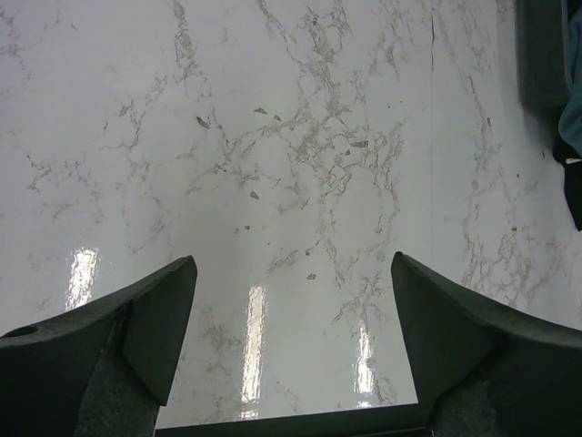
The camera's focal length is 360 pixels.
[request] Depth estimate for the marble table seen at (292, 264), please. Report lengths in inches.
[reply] around 14.7 inches
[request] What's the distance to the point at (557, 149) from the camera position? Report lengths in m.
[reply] around 0.581 metres
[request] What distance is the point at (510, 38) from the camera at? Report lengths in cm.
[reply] around 56.9 centimetres
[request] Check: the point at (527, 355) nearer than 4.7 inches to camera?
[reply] yep
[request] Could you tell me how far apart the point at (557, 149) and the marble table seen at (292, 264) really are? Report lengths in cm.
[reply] around 51.0 centimetres
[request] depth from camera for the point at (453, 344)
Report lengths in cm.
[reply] around 9.2 centimetres
